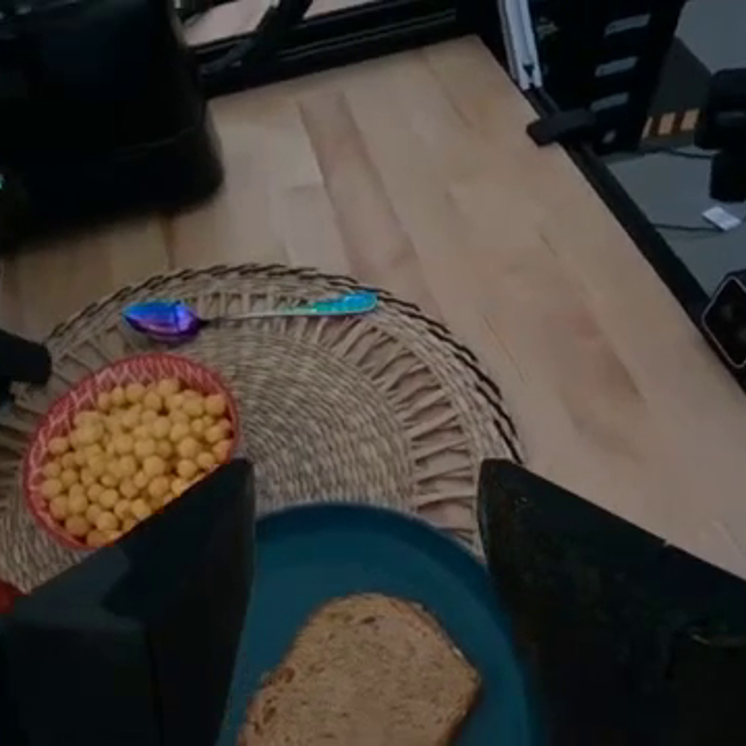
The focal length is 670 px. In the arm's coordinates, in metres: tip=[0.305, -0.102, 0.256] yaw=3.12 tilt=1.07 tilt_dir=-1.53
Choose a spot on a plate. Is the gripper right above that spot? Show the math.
Plate: at (338, 550)
Spot straight below the gripper: below the picture
Error right in the picture ≈ -0.028 m
Error up in the picture ≈ 0.107 m
Picture right, in the arm's axes = (cos(yaw), sin(yaw)) = (cos(3.12), sin(3.12)) = (-1.000, 0.022)
Picture up, in the arm's axes = (-sin(yaw), cos(yaw)) = (-0.022, -1.000)
Move = error right × picture right + error up × picture up = -0.028 × (-1.000, 0.022) + 0.107 × (-0.022, -1.000) = (0.026, -0.108) m
New position = tip + move = (0.305, -0.102) + (0.026, -0.108) = (0.331, -0.210) m
Length of the move = √(0.026² + (-0.108)²) = 0.111 m
Lined up (within 0.02 m)? 0.111 ≥ 0.02, so no
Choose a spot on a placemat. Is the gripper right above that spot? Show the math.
Placemat: at (376, 421)
Spot straight below the gripper: below the picture
Error right in the picture ≈ -0.003 m
Error up in the picture ≈ 0.196 m
Picture right, in the arm's axes = (cos(yaw), sin(yaw)) = (cos(3.12), sin(3.12)) = (-1.000, 0.022)
Picture up, in the arm's axes = (-sin(yaw), cos(yaw)) = (-0.022, -1.000)
Move = error right × picture right + error up × picture up = -0.003 × (-1.000, 0.022) + 0.196 × (-0.022, -1.000) = (-0.001, -0.196) m
New position = tip + move = (0.305, -0.102) + (-0.001, -0.196) = (0.304, -0.298) m
Length of the move = √((-0.001)² + (-0.196)²) = 0.196 m
Lined up (within 0.02 m)? 0.196 ≥ 0.02, so no
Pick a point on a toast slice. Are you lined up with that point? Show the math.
Toast slice: at (369, 684)
Spot straight below the gripper: below the picture
Error right in the picture ≈ -0.015 m
Error up in the picture ≈ 0.039 m
Picture right, in the arm's axes = (cos(yaw), sin(yaw)) = (cos(3.12), sin(3.12)) = (-1.000, 0.022)
Picture up, in the arm's axes = (-sin(yaw), cos(yaw)) = (-0.022, -1.000)
Move = error right × picture right + error up × picture up = -0.015 × (-1.000, 0.022) + 0.039 × (-0.022, -1.000) = (0.014, -0.039) m
New position = tip + move = (0.305, -0.102) + (0.014, -0.039) = (0.319, -0.141) m
Length of the move = √(0.014² + (-0.039)²) = 0.041 m
Lined up (within 0.02 m)? 0.041 ≥ 0.02, so no
